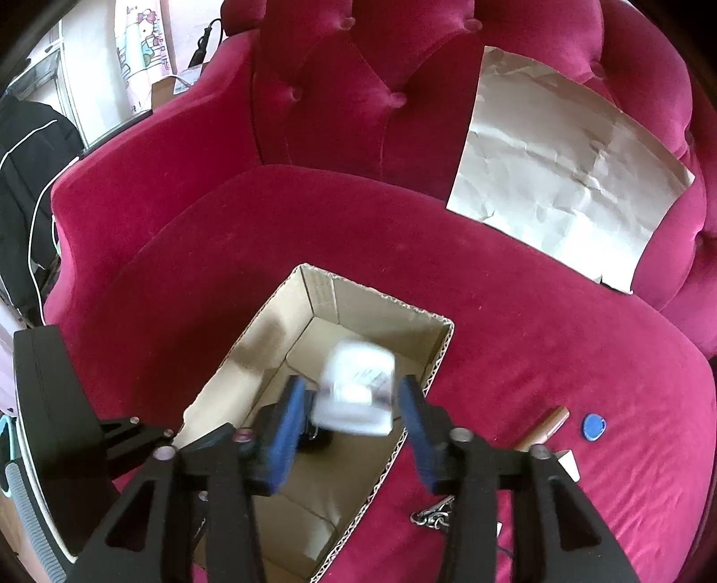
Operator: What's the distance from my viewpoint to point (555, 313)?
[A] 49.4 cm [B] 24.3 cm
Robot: [B] 24.3 cm
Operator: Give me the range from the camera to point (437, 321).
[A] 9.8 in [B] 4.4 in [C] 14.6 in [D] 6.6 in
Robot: [D] 6.6 in
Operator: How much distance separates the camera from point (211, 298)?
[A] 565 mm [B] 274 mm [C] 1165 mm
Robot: [B] 274 mm
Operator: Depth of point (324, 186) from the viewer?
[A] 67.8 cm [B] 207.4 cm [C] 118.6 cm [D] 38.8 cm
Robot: [D] 38.8 cm
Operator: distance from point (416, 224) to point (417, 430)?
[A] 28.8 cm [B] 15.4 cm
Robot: [A] 28.8 cm
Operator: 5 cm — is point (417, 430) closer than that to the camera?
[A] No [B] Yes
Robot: [A] No
